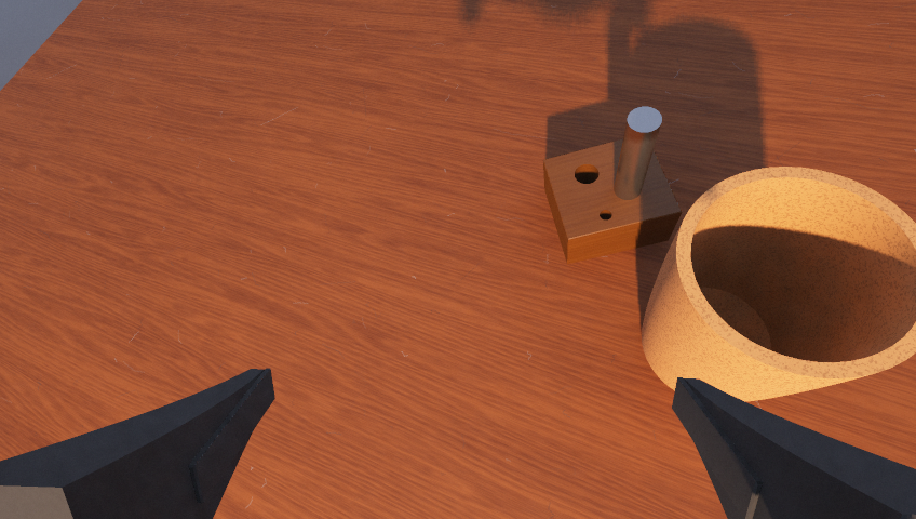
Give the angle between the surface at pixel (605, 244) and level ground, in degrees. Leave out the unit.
90
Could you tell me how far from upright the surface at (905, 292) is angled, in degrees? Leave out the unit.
0
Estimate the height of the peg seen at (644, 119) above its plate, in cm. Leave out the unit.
5.7
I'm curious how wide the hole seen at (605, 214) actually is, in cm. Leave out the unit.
0.7
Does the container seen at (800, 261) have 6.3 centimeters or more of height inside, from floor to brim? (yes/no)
yes
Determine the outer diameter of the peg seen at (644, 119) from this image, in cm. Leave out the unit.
1.5
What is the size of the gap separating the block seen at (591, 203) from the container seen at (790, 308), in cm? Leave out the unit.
2.8
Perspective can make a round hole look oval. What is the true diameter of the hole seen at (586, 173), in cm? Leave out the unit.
1.4
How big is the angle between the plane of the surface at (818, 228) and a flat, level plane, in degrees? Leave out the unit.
89
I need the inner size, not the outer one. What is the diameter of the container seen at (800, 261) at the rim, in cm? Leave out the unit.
6.6
